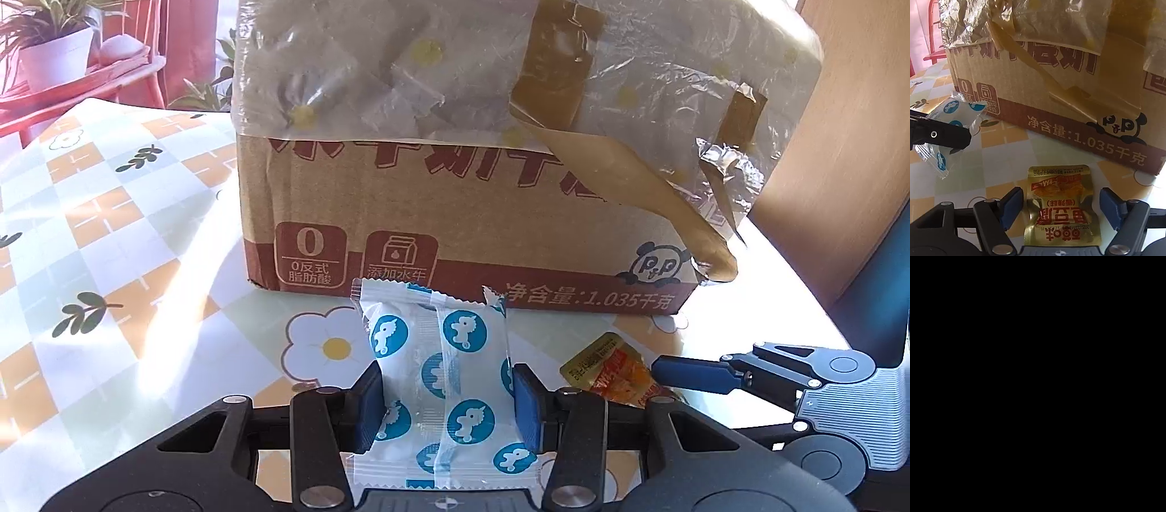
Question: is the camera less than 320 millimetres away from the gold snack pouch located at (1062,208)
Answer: yes

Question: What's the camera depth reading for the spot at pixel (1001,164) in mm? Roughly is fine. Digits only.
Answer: 196

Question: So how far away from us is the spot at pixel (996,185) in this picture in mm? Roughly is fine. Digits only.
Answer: 175

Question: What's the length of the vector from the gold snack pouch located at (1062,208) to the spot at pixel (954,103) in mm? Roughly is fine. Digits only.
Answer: 132

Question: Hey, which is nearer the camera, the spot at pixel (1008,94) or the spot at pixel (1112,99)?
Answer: spot at pixel (1112,99)

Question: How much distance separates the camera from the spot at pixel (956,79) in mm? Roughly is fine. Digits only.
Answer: 258

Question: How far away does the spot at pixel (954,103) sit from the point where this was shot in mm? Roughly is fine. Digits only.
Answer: 172

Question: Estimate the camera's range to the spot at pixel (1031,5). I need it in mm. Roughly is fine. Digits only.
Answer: 137

